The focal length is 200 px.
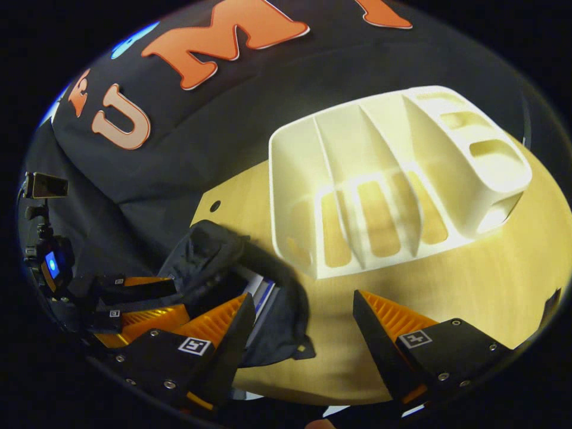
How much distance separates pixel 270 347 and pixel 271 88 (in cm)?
59.7

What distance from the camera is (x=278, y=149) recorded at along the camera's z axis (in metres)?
0.307

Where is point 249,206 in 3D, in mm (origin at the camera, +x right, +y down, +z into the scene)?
(-101, -25, 521)

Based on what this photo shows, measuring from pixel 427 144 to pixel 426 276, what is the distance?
0.228 meters

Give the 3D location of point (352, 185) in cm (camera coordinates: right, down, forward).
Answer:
(13.0, -6.5, 35.7)

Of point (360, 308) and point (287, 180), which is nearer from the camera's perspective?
point (360, 308)

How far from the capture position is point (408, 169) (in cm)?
30.7

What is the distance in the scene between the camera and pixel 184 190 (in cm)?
76.2

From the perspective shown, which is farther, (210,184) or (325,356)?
(210,184)

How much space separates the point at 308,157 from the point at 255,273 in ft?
0.833

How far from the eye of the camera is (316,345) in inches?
8.14

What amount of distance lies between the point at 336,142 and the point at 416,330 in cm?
32.1

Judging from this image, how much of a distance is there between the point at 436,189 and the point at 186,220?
0.980 m

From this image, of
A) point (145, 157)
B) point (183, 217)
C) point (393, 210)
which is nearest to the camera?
point (393, 210)

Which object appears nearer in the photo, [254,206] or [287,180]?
[287,180]

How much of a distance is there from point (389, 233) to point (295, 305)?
18.8cm

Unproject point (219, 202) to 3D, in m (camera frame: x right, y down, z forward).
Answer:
(-0.236, -0.047, 0.648)

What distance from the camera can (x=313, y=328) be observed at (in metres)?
0.228

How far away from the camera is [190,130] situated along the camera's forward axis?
484 mm

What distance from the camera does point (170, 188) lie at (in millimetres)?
739

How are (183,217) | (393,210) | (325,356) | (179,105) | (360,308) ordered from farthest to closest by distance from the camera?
(183,217) → (179,105) → (393,210) → (325,356) → (360,308)

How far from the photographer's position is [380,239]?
0.852 ft

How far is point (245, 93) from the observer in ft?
1.267
